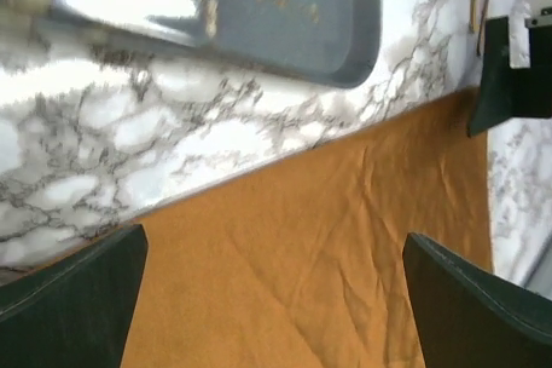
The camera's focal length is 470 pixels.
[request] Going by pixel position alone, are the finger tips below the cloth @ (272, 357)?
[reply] no
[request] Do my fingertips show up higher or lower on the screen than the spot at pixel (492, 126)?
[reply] lower
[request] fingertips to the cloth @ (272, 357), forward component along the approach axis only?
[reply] 16 millimeters
